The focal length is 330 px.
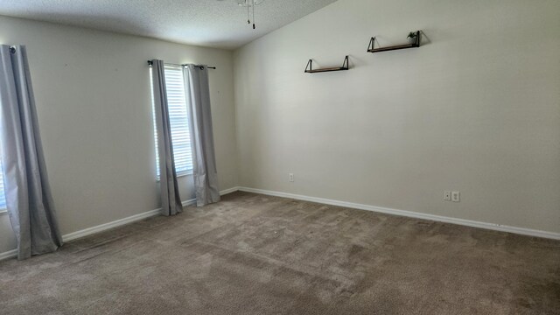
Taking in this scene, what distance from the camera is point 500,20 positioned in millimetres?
3285

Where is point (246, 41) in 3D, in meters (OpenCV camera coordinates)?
(-0.54, -1.85, 5.18)

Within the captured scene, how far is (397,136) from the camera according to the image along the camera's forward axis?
4.04 meters

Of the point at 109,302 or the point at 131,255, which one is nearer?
the point at 109,302

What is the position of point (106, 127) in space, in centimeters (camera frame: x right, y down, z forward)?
(-208, -36, 389)

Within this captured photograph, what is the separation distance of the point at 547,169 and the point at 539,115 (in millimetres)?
534

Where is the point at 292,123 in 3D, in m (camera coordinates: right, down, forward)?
(0.20, -0.52, 5.00)

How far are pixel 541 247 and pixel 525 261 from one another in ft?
1.43

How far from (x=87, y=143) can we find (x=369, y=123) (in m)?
3.42

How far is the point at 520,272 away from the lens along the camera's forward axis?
2594mm

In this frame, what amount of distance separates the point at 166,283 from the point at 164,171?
6.70 feet

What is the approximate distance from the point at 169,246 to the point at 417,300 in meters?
2.40

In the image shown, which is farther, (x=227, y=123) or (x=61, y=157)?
(x=227, y=123)

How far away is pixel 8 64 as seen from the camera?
304 centimetres

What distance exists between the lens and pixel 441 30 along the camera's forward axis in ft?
11.8

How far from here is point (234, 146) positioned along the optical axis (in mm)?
5723

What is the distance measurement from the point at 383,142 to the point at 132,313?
328 cm

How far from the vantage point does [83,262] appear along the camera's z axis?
3.09 m

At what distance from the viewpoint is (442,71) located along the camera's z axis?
365 cm

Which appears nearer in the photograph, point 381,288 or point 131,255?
point 381,288

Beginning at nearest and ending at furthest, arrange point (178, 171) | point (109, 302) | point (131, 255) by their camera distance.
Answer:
point (109, 302) < point (131, 255) < point (178, 171)

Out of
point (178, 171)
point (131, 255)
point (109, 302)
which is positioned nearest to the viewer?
point (109, 302)

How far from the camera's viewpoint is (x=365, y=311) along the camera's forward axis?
2180 mm
